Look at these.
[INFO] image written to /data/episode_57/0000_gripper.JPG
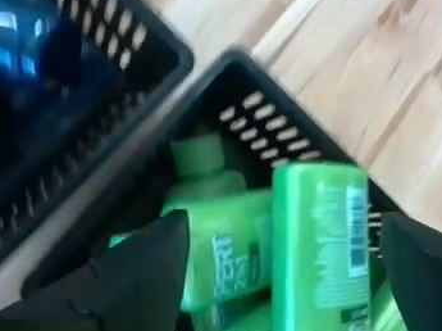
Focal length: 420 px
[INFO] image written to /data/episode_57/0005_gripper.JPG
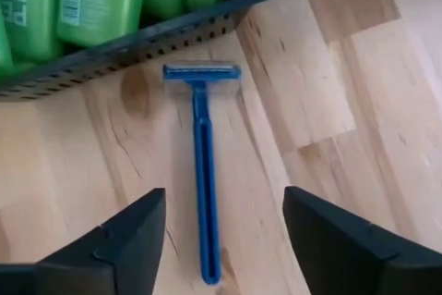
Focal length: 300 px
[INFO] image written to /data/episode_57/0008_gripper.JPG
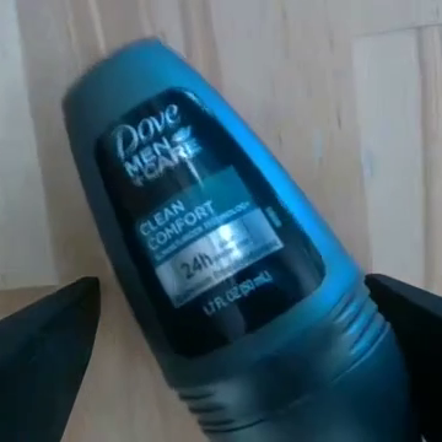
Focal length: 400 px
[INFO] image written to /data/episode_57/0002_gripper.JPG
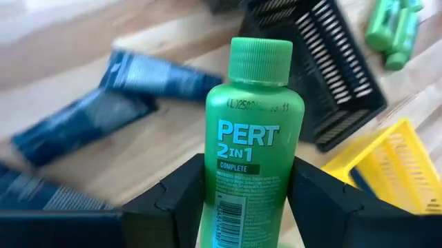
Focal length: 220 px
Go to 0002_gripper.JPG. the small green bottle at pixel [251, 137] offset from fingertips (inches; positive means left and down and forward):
+0.0, -0.9, -0.9
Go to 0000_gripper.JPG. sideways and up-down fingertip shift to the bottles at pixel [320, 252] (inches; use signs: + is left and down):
-0.6, +0.9
